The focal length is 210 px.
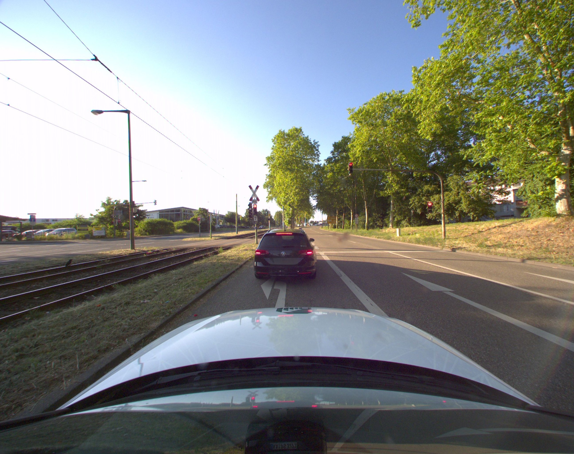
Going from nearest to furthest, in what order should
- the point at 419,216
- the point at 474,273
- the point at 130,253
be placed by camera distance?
the point at 474,273 < the point at 130,253 < the point at 419,216

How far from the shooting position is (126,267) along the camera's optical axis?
922 centimetres

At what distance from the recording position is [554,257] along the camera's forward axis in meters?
8.29

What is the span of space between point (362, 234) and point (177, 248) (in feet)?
76.0

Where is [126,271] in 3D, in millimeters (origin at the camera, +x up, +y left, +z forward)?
(-1709, 6159, 8058)

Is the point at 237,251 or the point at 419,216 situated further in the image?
the point at 419,216

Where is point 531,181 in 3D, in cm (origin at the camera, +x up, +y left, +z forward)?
(376, -2055, 1834)

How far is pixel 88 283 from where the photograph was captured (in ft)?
21.0

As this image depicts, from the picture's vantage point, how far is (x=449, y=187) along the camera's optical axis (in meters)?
27.6

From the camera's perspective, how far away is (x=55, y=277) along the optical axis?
24.3 feet

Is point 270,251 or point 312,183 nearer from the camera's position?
point 270,251

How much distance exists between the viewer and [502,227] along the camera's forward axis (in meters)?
14.4

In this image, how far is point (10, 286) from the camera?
20.4ft

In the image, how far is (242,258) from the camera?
949cm

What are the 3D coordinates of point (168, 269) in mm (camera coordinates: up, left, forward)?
(-1646, 4715, 8253)

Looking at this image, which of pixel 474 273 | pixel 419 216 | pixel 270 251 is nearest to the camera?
pixel 270 251

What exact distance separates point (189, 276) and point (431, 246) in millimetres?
14833

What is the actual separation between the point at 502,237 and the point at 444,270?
946cm

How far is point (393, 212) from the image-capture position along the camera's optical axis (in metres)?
37.4

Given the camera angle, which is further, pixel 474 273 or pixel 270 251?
pixel 474 273

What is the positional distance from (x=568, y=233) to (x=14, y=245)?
47.7 metres

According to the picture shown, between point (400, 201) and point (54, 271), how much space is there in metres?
41.6

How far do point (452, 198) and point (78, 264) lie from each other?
33014 millimetres
